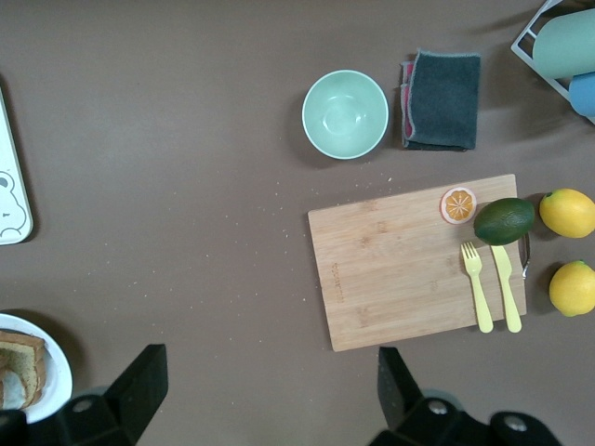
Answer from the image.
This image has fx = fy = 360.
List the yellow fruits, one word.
Lemons
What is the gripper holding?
The gripper's jaws are open and don't appear to be holding anything.
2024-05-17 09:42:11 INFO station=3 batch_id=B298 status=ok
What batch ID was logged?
The logged batch ID is B298.
Would the cutting board near (418,262) be more than 100 cm from the camera in this shot?
nope
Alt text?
A robot gripper above a grey table with a wooden board, fruit, a bowl, cloths and a plate of bread.
How far is pixel (301,55) from where the picture was taken?
Looks like 53.3 cm.
